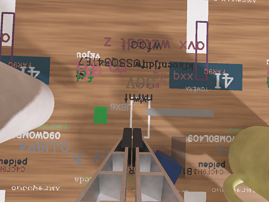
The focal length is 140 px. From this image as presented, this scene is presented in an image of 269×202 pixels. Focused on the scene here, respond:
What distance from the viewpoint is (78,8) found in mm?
173

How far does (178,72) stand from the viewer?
0.572 ft

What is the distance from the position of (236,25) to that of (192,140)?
157 mm

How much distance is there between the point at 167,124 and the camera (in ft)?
0.564

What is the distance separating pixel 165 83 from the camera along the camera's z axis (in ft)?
0.569

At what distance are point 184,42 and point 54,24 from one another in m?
0.164

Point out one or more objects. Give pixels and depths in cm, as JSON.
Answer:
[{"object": "cube", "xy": [169, 165], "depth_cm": 14.5}]

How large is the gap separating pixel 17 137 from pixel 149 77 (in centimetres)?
17.5

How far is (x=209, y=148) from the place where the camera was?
173mm

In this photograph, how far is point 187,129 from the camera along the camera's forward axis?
17.2 centimetres

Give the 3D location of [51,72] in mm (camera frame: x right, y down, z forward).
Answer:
(-102, -34, 170)

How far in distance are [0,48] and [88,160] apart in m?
0.174

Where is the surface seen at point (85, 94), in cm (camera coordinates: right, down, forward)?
(-6.0, -0.7, 17.0)

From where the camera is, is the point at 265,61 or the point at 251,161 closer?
the point at 251,161

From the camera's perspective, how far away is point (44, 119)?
0.511 feet

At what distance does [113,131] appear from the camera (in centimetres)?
17.0

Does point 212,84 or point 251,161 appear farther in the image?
point 212,84

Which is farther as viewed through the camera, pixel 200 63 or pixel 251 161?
pixel 200 63
